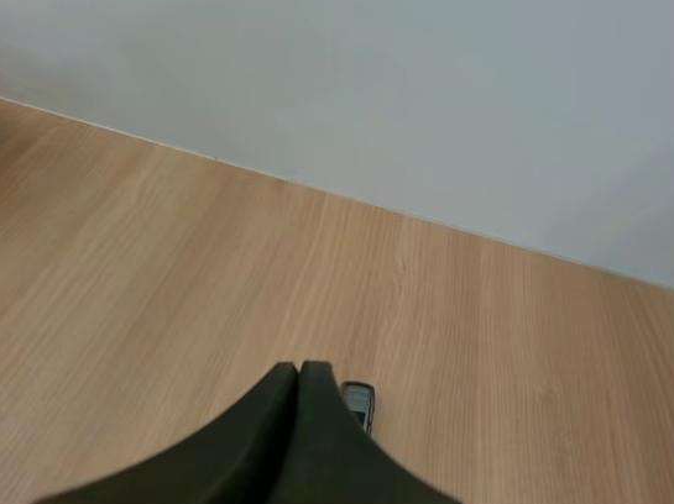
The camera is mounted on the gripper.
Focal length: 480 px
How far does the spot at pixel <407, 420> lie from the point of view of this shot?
About 13.6 in.
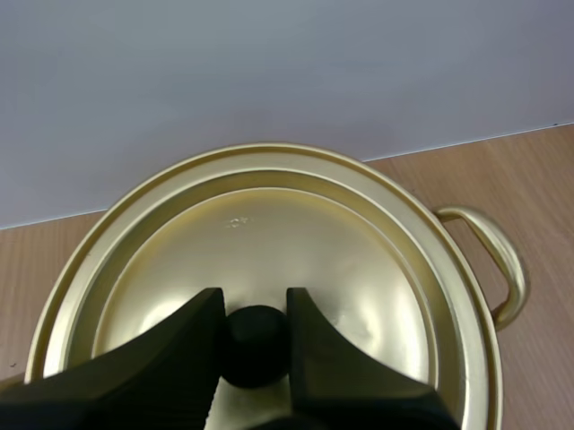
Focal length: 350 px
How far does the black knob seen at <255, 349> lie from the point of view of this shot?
About 4.4 in.
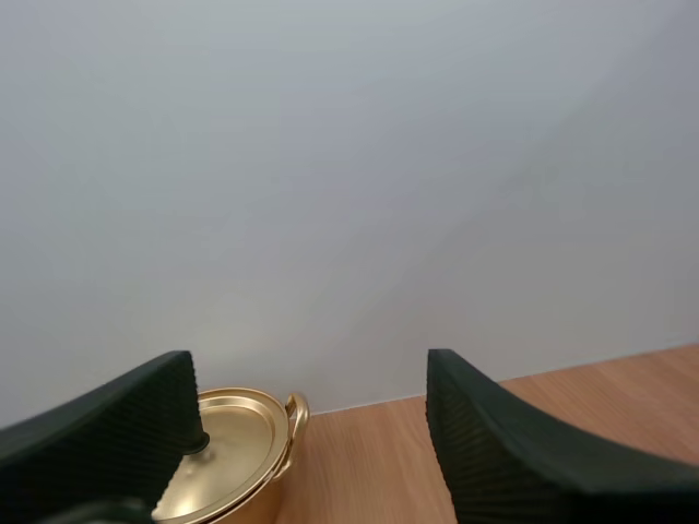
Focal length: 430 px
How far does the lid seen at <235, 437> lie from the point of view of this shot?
About 15.2 in.
